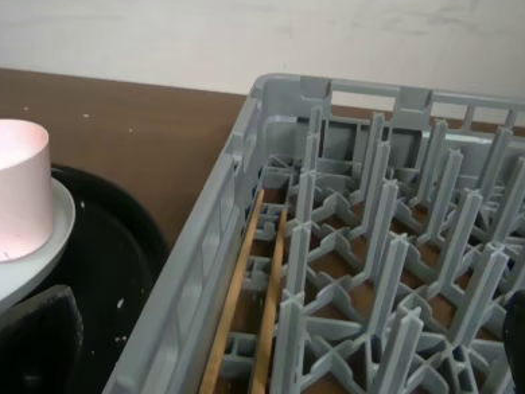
A stop to keep the pink cup from being dragged toward the gripper should go on which side of the pink cup, left or right, in the camera's view? -> right
To move the pink cup to the centre of the picture, should it be slid right or left? -> right
